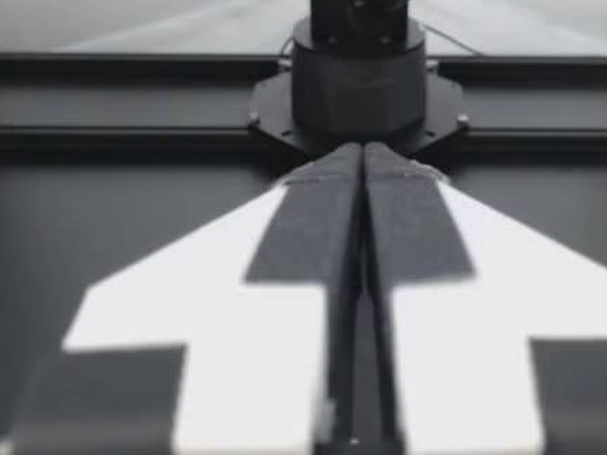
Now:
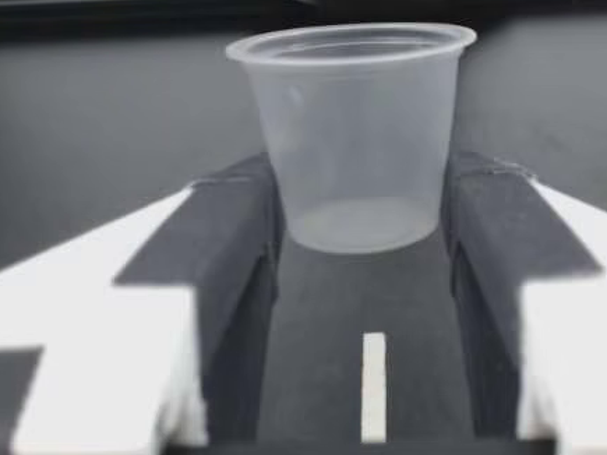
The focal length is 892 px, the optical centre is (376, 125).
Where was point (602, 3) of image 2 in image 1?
[539, 159]
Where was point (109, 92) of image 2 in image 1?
[140, 220]
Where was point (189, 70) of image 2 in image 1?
[204, 203]
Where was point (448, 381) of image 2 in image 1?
out of view
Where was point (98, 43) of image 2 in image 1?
[127, 172]
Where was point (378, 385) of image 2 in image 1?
out of view
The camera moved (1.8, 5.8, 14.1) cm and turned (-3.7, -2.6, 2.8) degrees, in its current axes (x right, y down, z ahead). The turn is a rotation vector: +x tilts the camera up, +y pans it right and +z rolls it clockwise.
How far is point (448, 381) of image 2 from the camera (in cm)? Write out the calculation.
In image 1: out of view, so can't triangulate
Estimated depth ≈ 32.8 cm
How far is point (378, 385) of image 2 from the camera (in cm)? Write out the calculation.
In image 1: out of view, so can't triangulate
Estimated depth ≈ 32.7 cm
